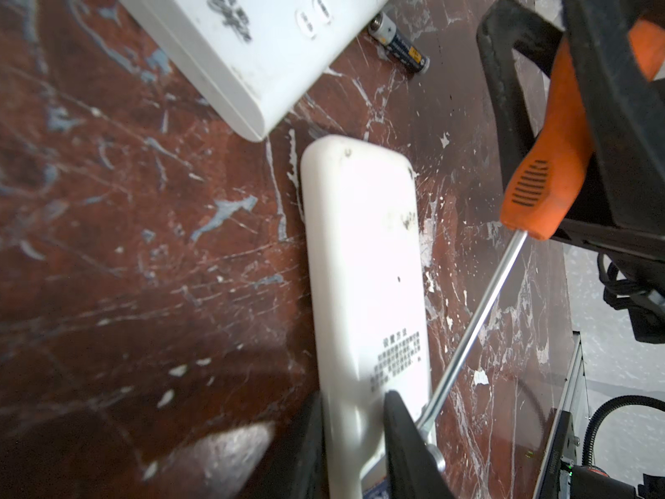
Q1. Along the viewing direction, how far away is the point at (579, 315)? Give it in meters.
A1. About 0.496 m from the camera.

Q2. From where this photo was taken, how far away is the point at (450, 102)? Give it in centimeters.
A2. Maybe 19.2 cm.

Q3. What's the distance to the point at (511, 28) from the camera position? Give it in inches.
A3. 4.0 in.

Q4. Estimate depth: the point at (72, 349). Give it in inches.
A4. I'd estimate 2.4 in.

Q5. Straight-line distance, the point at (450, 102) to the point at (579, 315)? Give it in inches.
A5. Around 21.0 in, point to point.

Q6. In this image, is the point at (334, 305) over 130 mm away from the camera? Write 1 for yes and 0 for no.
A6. 0

